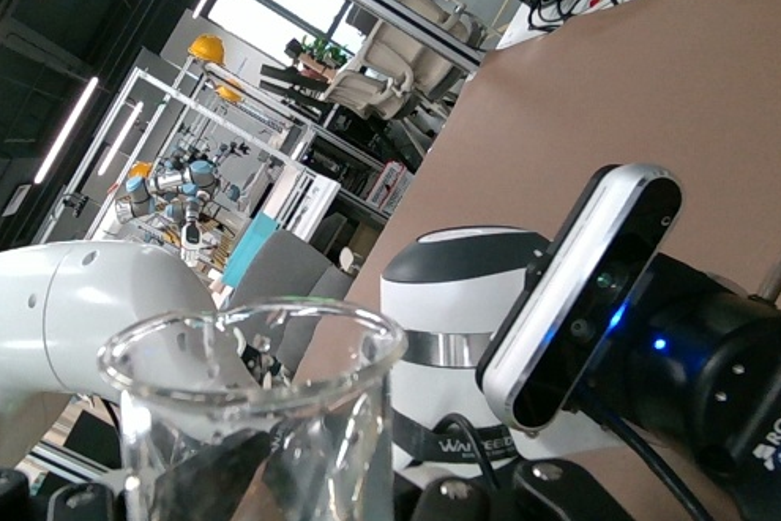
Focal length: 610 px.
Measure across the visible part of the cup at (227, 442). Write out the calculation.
True size ≈ 4.4 cm
Endpoints: (122, 442), (390, 442)
Size in the image = 390 - 122 = 268 px
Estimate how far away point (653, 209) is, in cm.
17.0
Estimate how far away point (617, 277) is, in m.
0.174
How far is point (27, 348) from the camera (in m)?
0.378
